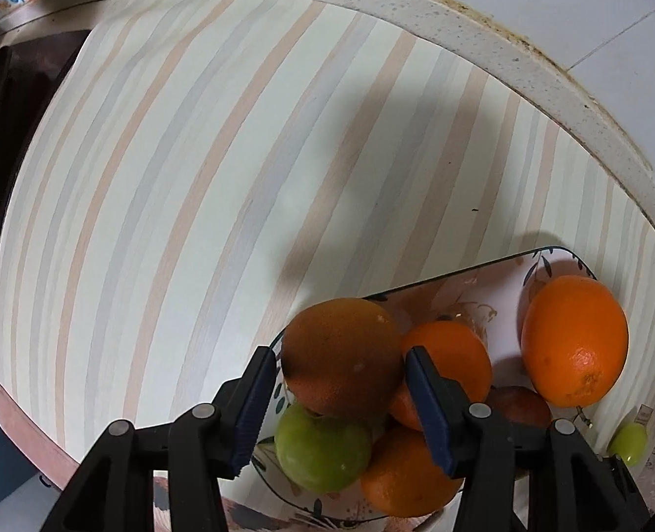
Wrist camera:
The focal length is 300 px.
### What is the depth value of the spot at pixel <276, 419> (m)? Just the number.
0.160

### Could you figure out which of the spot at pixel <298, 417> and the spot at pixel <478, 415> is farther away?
spot at pixel <298, 417>

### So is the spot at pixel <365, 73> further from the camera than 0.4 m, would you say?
No

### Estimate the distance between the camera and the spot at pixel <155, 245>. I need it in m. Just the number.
0.176

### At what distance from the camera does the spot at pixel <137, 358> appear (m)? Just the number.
0.175

